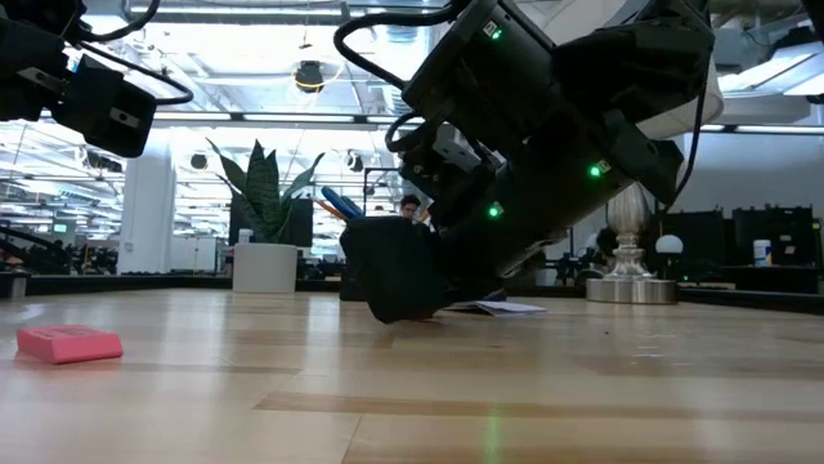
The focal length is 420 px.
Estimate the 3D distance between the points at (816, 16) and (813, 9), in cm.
0.6
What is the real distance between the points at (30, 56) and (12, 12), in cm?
10.0
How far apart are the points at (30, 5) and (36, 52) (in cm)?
10.5
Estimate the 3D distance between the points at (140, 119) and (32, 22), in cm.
9.3
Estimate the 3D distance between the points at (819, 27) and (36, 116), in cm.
63.7
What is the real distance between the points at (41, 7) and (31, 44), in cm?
10.1
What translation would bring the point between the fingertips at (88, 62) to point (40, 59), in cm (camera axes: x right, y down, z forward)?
-1.9, 0.4, -1.3
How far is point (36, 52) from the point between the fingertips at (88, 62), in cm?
2.5
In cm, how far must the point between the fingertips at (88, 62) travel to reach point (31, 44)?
2.7
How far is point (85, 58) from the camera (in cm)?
32.2
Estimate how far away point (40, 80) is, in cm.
31.1
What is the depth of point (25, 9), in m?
0.312
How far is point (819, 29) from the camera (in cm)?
35.2
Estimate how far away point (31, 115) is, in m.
0.321
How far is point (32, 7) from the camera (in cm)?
31.5
